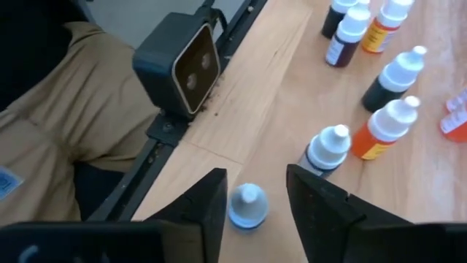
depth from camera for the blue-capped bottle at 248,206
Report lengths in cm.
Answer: ~9.5 cm.
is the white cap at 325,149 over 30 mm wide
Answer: No.
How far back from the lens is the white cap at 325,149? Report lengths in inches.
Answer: ~4.2 in.
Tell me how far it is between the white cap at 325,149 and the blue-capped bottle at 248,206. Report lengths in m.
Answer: ~0.044 m.
